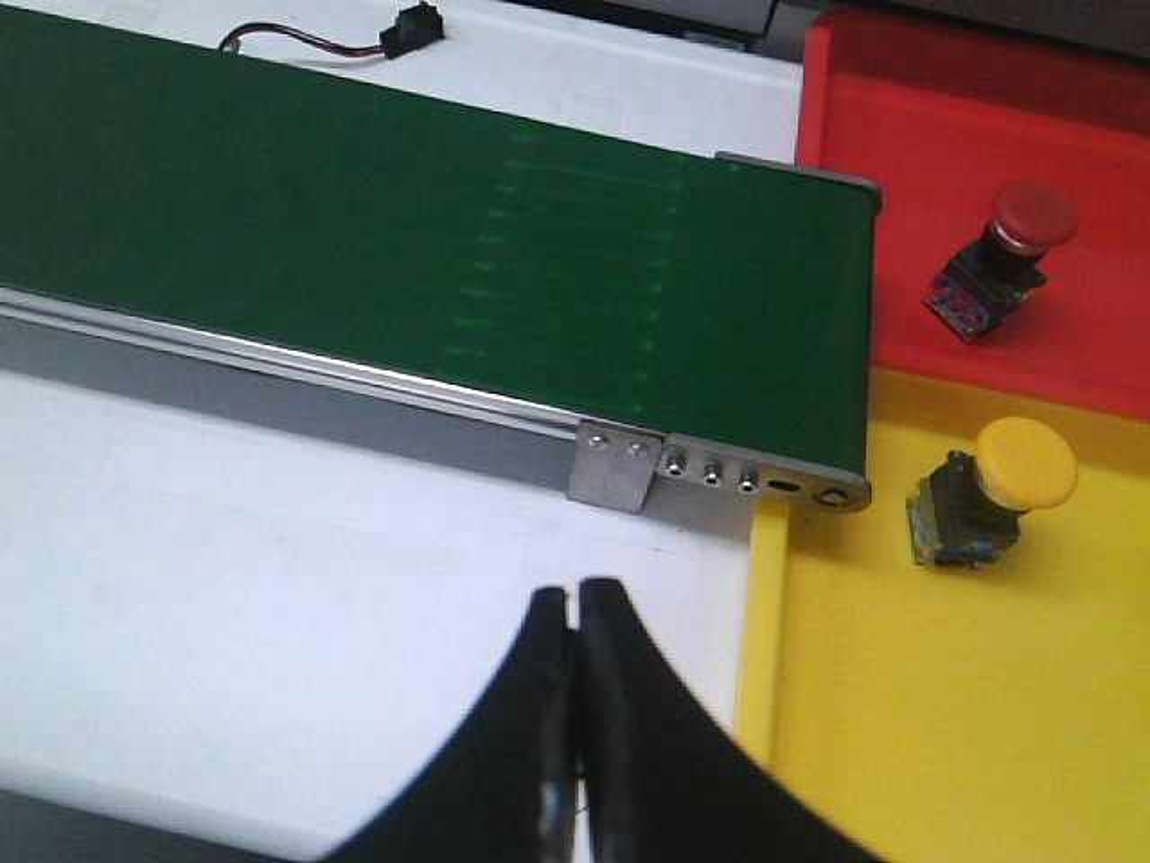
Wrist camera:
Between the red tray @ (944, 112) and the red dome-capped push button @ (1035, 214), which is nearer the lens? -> the red dome-capped push button
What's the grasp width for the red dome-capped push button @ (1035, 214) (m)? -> 0.037 metres
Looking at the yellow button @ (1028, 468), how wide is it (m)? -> 0.036 metres
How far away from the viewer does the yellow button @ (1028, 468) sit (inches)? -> 13.1 inches
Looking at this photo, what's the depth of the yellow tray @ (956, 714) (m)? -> 0.358 metres
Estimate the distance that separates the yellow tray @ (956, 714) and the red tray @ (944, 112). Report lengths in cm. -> 36.0 centimetres
